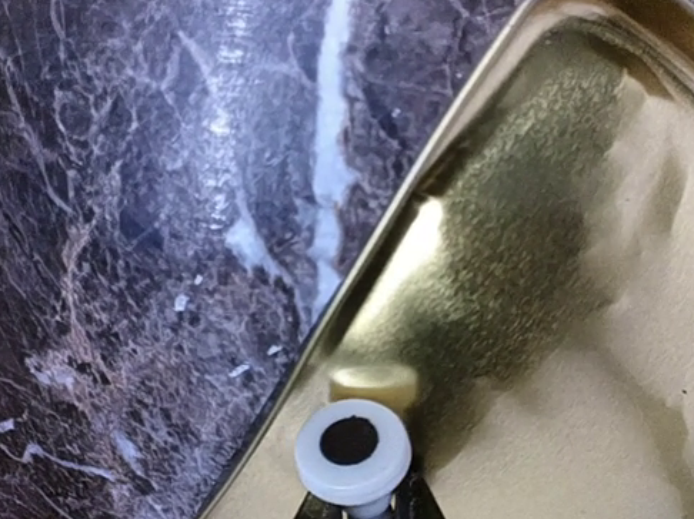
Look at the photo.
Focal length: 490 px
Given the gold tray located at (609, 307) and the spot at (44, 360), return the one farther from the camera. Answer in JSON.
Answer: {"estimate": "spot at (44, 360)"}
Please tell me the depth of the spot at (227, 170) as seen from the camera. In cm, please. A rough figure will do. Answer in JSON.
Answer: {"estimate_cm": 8}
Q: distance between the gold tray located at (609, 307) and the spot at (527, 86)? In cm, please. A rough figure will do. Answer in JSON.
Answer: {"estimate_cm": 4}
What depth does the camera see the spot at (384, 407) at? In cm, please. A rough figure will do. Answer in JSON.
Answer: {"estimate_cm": 8}
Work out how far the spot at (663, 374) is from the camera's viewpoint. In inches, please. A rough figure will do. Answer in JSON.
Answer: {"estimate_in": 3}
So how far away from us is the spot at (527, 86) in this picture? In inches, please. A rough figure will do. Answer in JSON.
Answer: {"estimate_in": 3}
